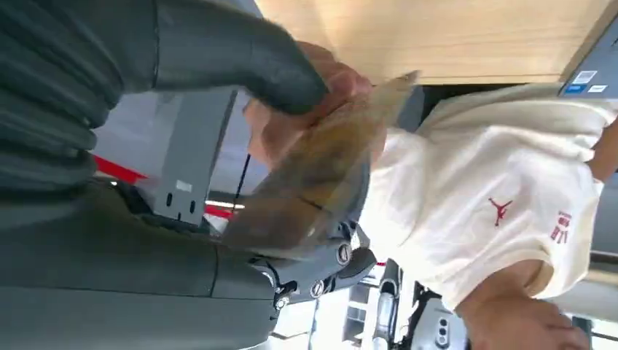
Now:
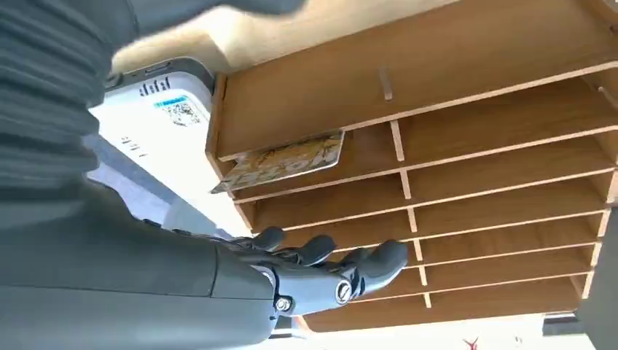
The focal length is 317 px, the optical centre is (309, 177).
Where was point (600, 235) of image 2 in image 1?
out of view
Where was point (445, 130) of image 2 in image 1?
out of view
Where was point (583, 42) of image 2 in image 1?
out of view
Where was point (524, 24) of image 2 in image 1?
out of view
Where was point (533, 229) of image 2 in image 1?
out of view
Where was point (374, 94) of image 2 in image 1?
out of view
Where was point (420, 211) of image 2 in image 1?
out of view
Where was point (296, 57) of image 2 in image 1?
out of view
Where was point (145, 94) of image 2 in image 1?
out of view
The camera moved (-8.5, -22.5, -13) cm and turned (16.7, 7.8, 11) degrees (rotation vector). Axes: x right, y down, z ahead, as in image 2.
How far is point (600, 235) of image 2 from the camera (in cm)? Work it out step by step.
In image 1: out of view, so can't triangulate
Estimated depth ≈ 18.1 cm
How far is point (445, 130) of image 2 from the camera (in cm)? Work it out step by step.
In image 1: out of view, so can't triangulate
Estimated depth ≈ 16.9 cm
